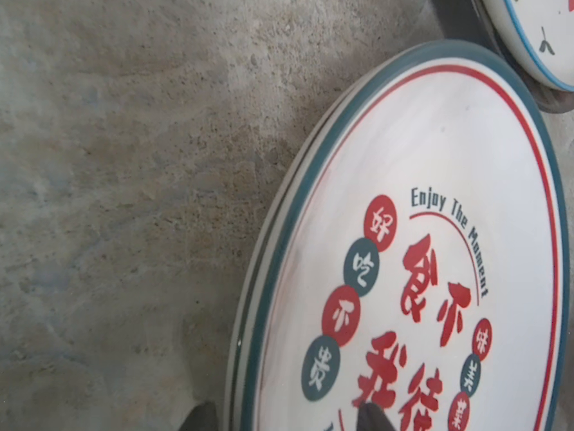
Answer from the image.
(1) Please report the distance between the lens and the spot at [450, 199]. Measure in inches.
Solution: 6.8 in
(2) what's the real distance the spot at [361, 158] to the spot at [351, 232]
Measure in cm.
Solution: 2.3 cm
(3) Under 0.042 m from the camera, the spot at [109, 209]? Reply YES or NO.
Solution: NO
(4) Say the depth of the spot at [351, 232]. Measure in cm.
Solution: 13.9 cm
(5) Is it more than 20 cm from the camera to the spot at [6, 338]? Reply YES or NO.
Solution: NO
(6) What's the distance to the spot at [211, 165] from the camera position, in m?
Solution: 0.121 m
